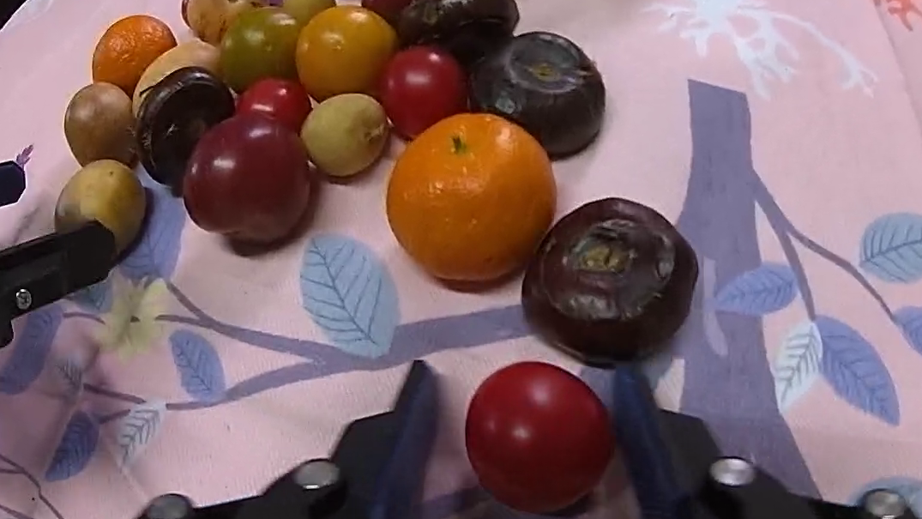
[request] The small red tomato at (540, 440) is how far from the camera (mm)? Number only.
[reply] 95
[request] Quick check: width of the orange at (473, 189) (mm)? Number only.
[reply] 42
[request] Not the pixel distance, the real one: how far is the orange at (473, 189) from the small red tomato at (540, 440) (mm)? Number only.
[reply] 59
